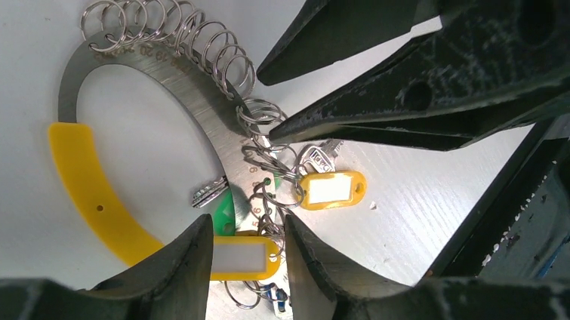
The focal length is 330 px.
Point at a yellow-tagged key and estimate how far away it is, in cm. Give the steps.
Position in the image: (335, 189)
Edge pixels: (332, 172), (335, 207)
Span in the image = √((335 − 332)² + (207 − 172)²) = 35 px
Physical span ≈ 2.2 cm
Depth = focal length × physical span / span in the image = 330 × 2.2 / 35 = 20.7 cm
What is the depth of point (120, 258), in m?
0.154
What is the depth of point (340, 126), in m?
0.127
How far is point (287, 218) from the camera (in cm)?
13.7
